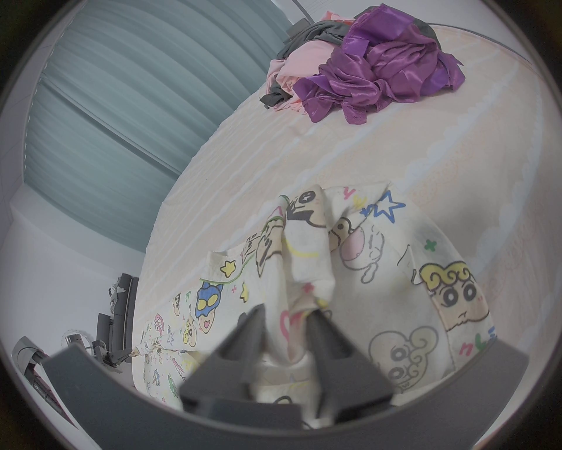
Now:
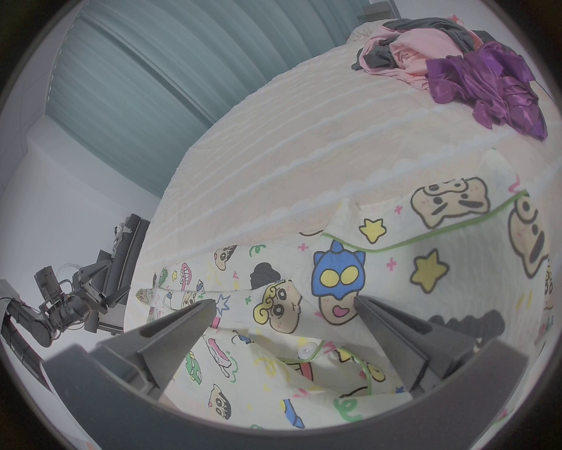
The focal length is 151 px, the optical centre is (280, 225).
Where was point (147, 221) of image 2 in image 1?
[137, 279]
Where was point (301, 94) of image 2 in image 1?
[229, 145]
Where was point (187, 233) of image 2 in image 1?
[161, 287]
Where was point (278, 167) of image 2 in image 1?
[204, 224]
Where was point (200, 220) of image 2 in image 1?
[167, 274]
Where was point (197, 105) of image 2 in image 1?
[162, 162]
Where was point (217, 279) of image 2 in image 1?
[176, 323]
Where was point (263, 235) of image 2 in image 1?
[194, 282]
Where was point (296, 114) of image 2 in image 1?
[221, 170]
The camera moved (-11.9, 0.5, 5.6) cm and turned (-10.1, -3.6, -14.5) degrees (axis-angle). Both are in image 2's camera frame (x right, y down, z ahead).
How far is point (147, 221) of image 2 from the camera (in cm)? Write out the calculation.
Same point in image 1: (137, 279)
Lens distortion: too large to triangulate
Estimated depth: about 171.2 cm
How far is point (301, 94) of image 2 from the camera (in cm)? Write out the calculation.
Same point in image 1: (229, 145)
Lens distortion: too large to triangulate
Estimated depth: about 33.8 cm
